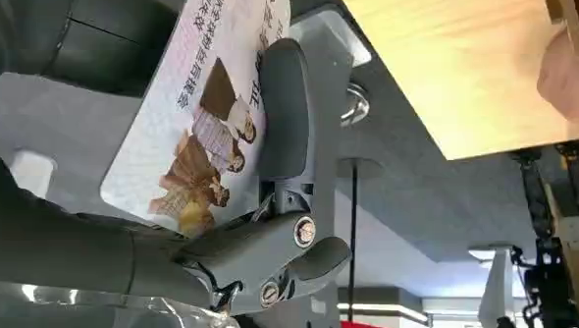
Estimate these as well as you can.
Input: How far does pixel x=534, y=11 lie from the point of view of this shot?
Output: Around 31.5 centimeters.
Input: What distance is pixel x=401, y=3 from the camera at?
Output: Around 31.4 centimeters.
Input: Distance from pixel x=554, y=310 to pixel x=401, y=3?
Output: Around 175.0 centimeters.
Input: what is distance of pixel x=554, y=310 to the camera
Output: Around 165.9 centimeters.
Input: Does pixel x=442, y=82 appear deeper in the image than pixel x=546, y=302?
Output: No.
